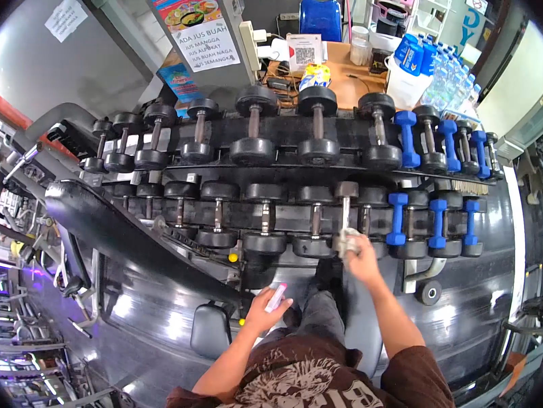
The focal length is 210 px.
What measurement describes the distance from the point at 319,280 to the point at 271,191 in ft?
2.61

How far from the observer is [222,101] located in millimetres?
918

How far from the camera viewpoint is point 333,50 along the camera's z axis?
0.90m

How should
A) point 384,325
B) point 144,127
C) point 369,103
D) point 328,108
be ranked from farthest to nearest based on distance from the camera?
point 144,127
point 328,108
point 369,103
point 384,325

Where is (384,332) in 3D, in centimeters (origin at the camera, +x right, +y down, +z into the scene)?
(26.4, 29.6, 36.5)

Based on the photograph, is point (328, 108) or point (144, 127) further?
point (144, 127)

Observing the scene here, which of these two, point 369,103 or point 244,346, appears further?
point 369,103

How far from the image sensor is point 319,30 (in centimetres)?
167.0

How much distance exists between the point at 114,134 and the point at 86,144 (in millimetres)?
901

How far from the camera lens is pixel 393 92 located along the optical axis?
26.78 inches

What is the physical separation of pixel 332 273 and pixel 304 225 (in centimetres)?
53.3

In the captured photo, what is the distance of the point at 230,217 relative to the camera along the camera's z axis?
0.98m

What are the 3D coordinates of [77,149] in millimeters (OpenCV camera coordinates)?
(-1799, -510, 1258)

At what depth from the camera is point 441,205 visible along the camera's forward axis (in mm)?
633

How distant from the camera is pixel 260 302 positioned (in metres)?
0.47

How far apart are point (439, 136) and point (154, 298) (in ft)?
7.26

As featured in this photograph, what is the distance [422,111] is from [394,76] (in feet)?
0.64

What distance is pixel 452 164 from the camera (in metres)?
0.56

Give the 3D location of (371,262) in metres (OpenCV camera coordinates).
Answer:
(0.246, 0.142, 0.459)

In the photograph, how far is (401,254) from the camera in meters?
0.74

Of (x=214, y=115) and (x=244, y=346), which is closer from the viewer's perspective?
(x=244, y=346)

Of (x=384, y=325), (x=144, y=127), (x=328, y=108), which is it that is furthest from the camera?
(x=144, y=127)

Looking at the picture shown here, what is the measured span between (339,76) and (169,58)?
3.256 feet
